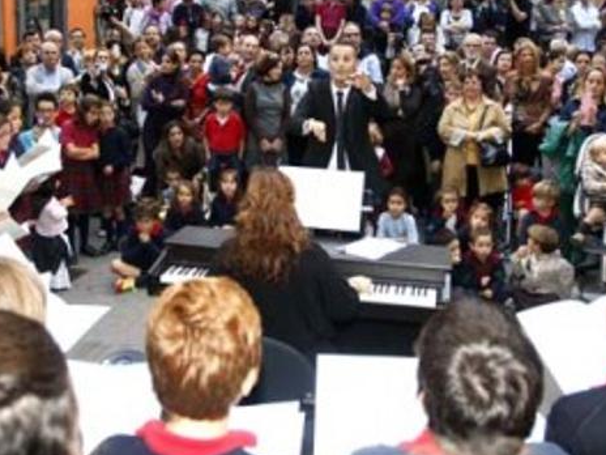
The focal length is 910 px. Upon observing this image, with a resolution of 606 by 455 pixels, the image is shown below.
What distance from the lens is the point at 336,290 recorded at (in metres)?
3.75

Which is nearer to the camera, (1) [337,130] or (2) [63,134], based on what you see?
(1) [337,130]

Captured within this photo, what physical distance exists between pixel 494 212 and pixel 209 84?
3.17 meters

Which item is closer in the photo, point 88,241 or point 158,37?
point 88,241

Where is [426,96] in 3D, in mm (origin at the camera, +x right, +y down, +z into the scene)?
(1082, -1151, 7972)

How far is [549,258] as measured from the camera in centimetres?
612

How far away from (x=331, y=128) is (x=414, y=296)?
6.02 feet

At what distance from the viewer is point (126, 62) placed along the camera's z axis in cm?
1017

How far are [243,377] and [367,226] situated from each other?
13.5 ft

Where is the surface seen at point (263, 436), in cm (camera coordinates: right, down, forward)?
(-10, 50, 221)

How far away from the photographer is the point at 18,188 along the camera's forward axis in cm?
451

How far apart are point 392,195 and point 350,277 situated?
2.02 meters

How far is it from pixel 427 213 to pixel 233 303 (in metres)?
6.07

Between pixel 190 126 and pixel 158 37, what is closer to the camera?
pixel 190 126

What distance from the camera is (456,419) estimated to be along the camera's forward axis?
1752mm

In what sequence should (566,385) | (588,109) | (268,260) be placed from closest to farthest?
(566,385) < (268,260) < (588,109)

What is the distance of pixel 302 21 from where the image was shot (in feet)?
42.0

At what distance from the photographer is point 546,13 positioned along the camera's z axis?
13258mm

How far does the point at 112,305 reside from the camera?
6.66m

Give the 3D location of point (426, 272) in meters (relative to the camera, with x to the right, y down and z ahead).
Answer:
(0.64, 0.23, 4.77)

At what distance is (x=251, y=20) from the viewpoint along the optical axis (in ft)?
41.1

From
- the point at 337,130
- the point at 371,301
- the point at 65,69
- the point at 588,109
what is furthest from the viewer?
the point at 65,69

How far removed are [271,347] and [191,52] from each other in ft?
26.7
